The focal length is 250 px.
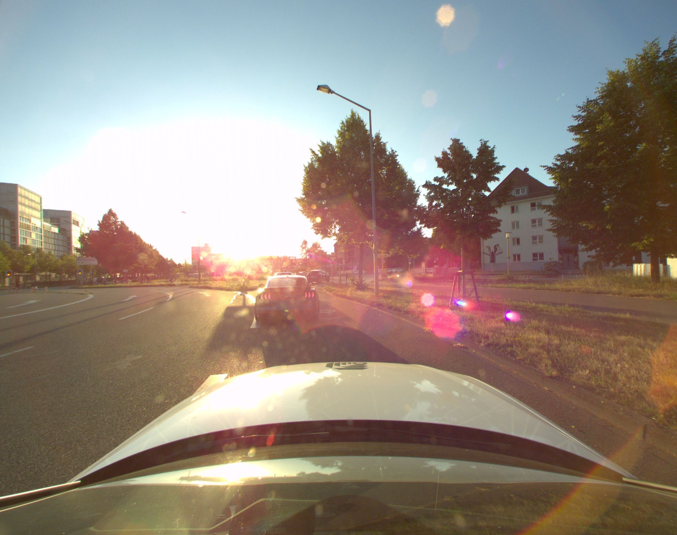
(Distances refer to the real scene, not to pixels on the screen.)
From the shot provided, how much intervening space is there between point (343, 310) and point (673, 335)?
7701 millimetres

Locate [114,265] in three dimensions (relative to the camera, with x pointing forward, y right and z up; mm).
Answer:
(51230, -46304, 102)

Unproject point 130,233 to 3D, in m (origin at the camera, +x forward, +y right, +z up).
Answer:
(51.71, -43.49, 6.51)

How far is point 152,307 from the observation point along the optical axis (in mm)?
11061

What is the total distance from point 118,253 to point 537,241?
78.7m

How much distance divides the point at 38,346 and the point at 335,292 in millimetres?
12254

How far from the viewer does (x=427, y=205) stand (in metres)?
9.71

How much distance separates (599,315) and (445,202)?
16.5 feet

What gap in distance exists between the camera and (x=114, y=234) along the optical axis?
49925 mm

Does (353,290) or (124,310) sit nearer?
(124,310)

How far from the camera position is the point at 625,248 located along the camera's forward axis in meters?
10.7

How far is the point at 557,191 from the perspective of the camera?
11.2 m

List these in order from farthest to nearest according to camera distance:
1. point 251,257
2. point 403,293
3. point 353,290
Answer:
1. point 251,257
2. point 353,290
3. point 403,293

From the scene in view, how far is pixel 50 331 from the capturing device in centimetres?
659

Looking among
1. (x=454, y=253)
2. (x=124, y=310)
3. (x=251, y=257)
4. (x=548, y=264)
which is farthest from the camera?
(x=454, y=253)

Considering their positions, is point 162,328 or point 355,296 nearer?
point 162,328

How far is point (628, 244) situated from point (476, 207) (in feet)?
25.5

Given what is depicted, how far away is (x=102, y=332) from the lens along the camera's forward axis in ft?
21.4

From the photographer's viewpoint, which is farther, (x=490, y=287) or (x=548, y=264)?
(x=548, y=264)

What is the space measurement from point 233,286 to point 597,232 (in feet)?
81.6

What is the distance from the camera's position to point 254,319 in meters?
7.94

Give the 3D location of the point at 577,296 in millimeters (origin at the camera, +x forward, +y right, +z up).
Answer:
(10005, 9247, -1177)

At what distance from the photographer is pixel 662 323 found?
18.0 ft
